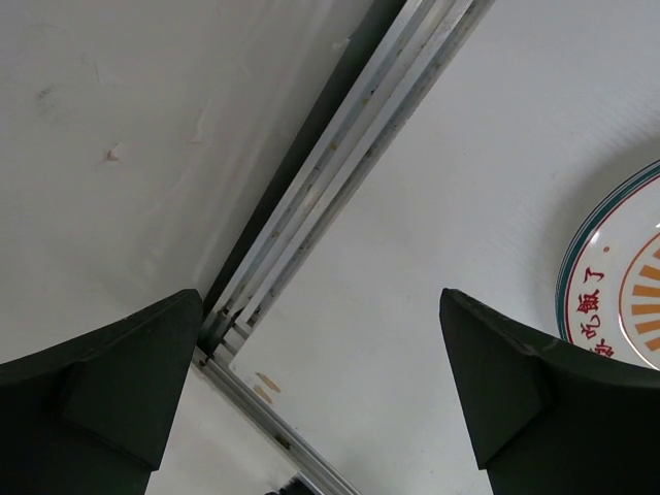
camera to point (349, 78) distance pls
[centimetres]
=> Roughly 33.4 cm.
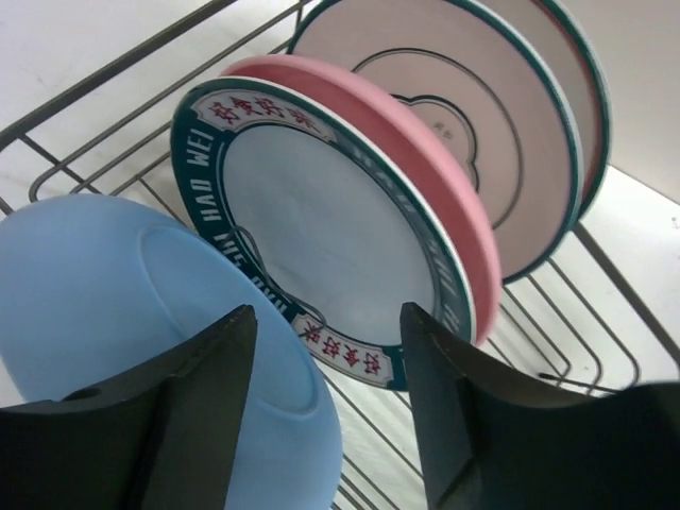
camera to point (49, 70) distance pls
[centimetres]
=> Roughly 29.8 cm.
